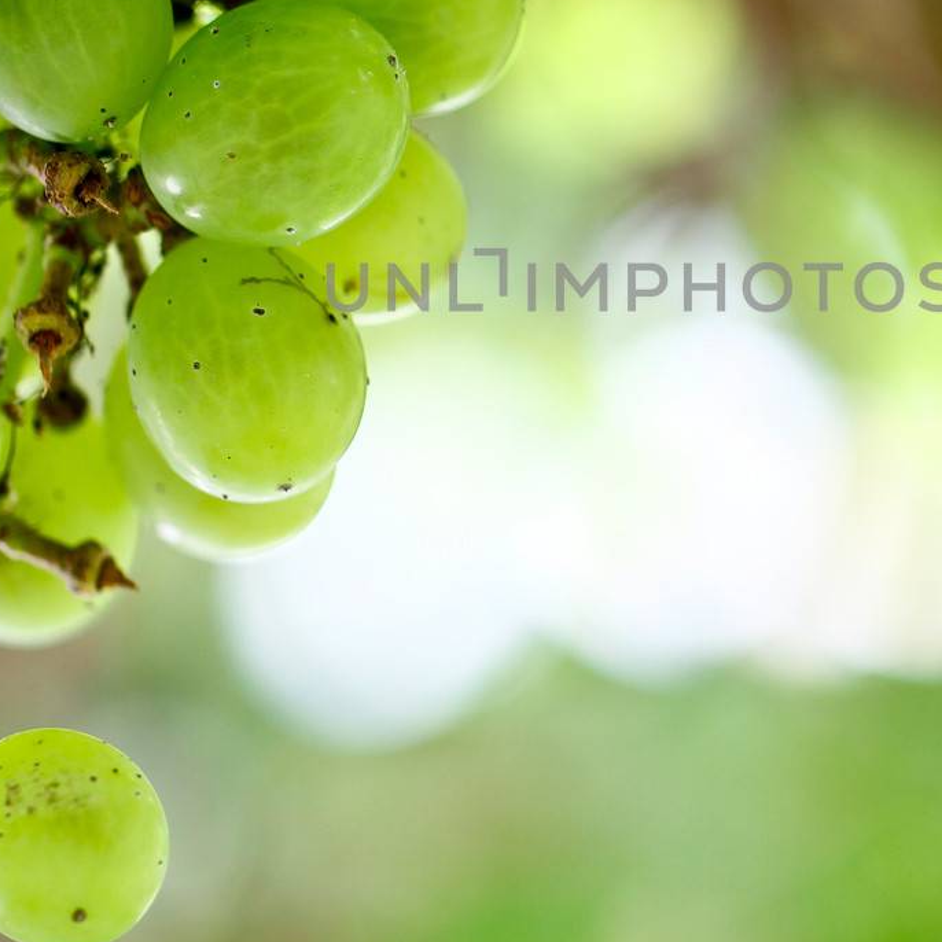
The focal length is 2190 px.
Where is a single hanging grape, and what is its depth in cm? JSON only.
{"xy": [275, 122], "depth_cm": 14.2}
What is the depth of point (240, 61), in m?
0.145
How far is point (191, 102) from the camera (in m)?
0.144
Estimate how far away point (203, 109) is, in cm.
14.3
